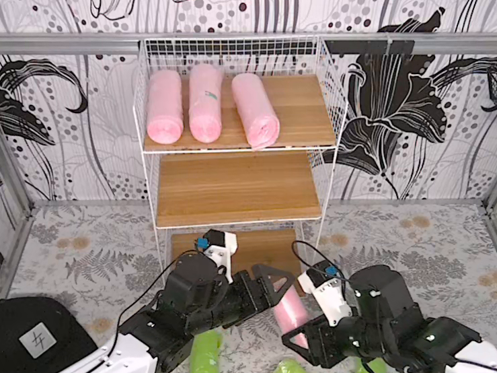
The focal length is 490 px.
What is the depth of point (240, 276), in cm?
71.0
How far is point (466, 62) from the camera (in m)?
0.998
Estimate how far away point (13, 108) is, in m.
1.067
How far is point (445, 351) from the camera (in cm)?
56.7
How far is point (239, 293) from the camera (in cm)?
71.9
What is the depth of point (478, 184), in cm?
124.2
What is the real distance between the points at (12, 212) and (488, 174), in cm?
118.8
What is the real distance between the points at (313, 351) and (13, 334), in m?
0.562
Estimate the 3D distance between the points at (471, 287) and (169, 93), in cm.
76.5
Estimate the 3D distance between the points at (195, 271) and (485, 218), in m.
0.922
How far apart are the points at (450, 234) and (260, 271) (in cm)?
66.8
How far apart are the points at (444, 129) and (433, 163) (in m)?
0.100
